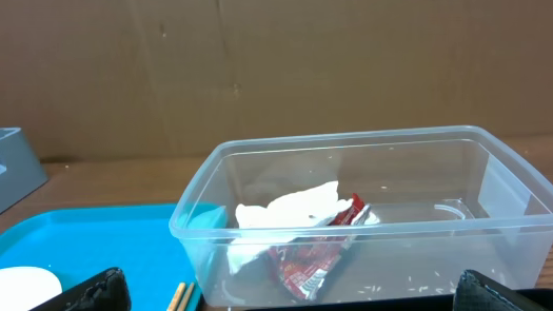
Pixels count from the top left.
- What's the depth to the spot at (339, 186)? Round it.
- Approximately 44 cm
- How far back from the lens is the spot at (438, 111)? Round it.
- Approximately 57 cm
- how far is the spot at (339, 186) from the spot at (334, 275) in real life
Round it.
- Approximately 16 cm
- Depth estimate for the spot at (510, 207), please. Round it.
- Approximately 32 cm
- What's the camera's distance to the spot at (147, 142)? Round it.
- Approximately 68 cm
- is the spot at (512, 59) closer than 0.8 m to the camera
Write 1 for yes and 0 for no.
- 1
